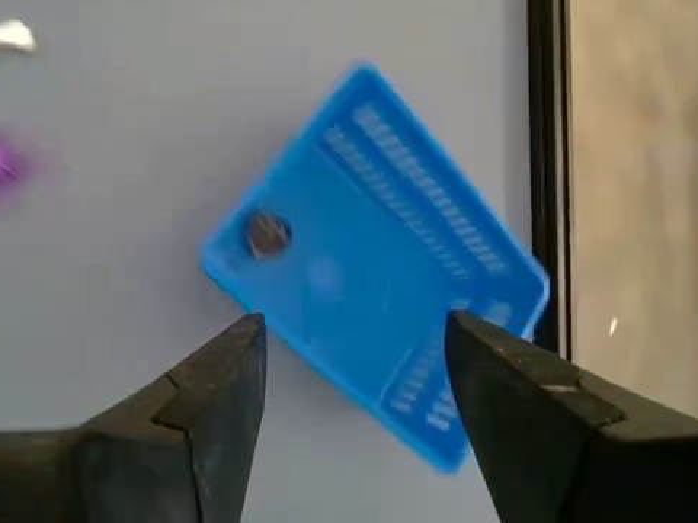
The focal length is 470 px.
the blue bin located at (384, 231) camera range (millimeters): 269
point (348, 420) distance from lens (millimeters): 253
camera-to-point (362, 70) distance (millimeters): 198
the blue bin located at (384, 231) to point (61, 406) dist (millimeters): 179
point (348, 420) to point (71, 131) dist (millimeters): 193
